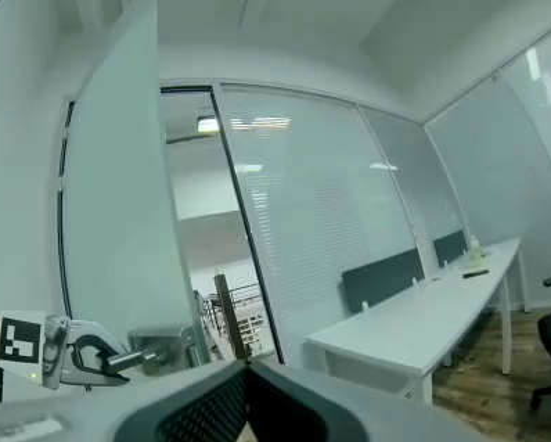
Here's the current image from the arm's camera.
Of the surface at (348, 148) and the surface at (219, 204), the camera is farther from the surface at (219, 204).
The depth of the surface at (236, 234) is 3.39 metres.
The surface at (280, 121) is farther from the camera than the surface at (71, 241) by 0.68 metres.
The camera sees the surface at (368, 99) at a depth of 1.88 metres.
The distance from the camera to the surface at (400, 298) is 1.07 metres.
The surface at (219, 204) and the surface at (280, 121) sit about 1.84 metres from each other.
